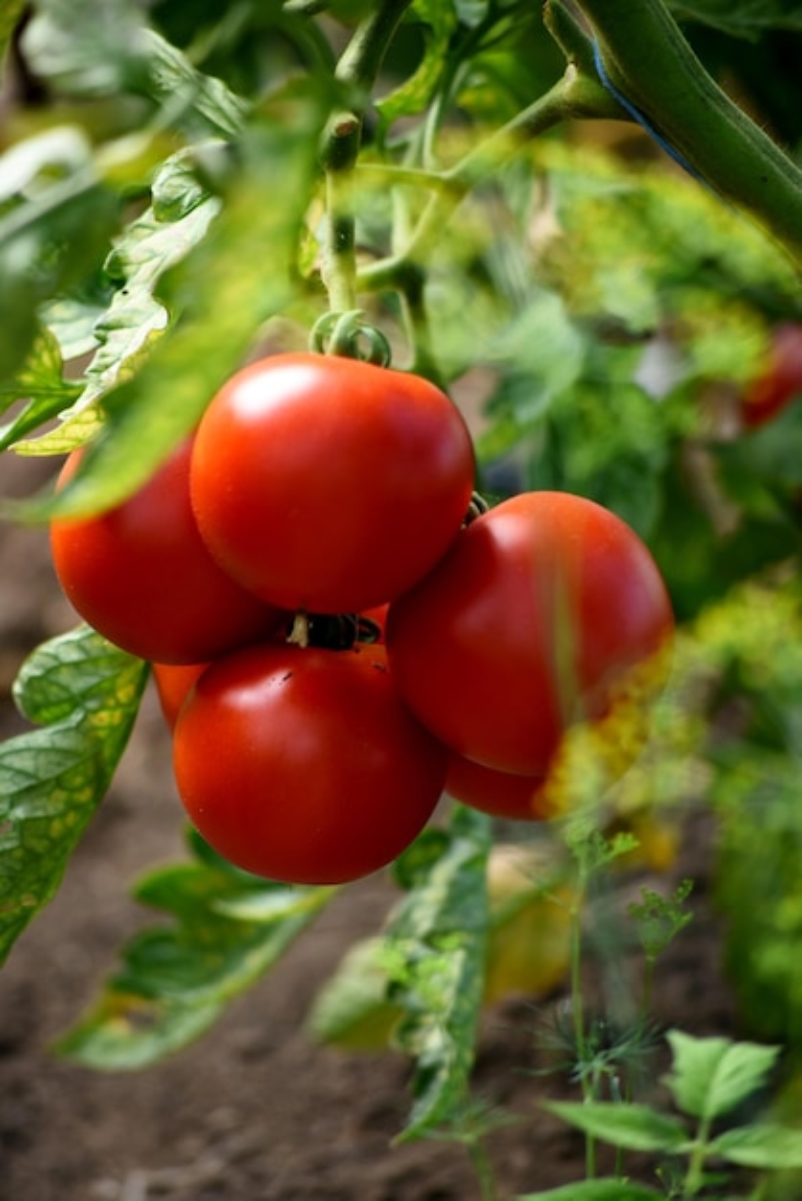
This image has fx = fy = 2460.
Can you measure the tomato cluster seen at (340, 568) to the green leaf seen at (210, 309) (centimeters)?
Best guess: 12 cm.

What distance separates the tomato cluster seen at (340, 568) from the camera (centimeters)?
Roughly 58 cm from the viewpoint.

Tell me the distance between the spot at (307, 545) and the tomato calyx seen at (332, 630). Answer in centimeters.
Roughly 7 cm in a straight line.

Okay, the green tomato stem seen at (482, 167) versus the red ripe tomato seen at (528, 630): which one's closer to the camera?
That would be the red ripe tomato.

